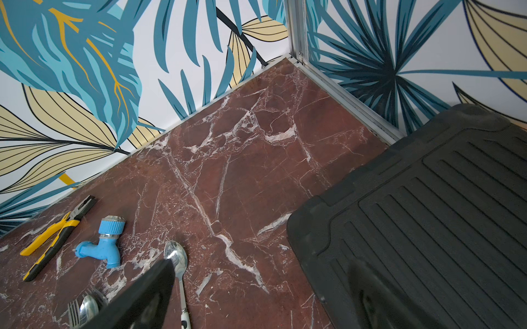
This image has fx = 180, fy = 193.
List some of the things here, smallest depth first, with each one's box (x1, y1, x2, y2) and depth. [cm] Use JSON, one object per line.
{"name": "black plastic tray", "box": [287, 104, 527, 329], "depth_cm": 18.0}
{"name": "metal spoon", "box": [164, 241, 191, 329], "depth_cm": 29.8}
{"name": "metal spoon", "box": [79, 295, 99, 326], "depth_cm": 29.9}
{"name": "metal fork", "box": [82, 287, 108, 310], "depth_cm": 31.6}
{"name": "metal fork", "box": [67, 299, 80, 329], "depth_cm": 32.2}
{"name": "blue plastic faucet", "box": [75, 216, 125, 269], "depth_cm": 34.1}
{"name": "yellow black pliers", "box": [20, 195, 97, 282], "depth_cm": 40.0}

